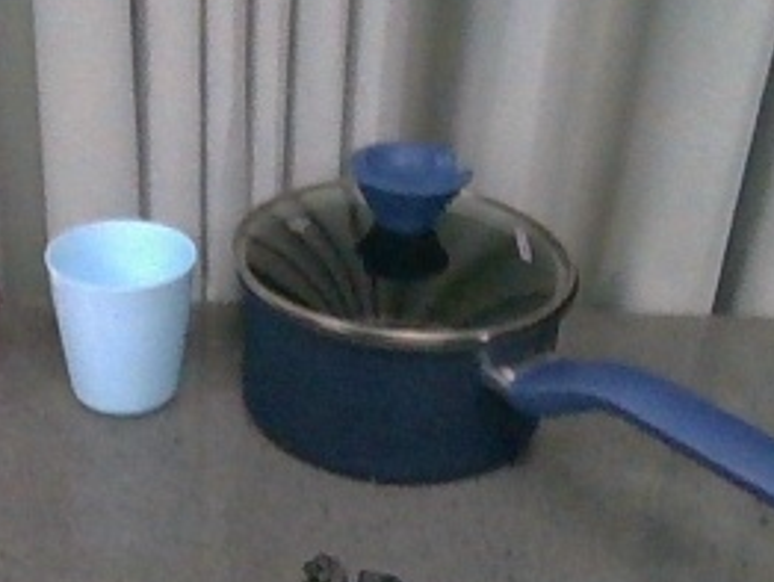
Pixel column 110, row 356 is 37 mm above the table.
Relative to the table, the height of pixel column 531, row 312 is 84 mm.
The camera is 347 mm above the table.
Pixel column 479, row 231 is 86 mm above the table.
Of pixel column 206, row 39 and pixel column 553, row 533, pixel column 553, row 533 is lower.
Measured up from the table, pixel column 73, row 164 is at 90 mm.
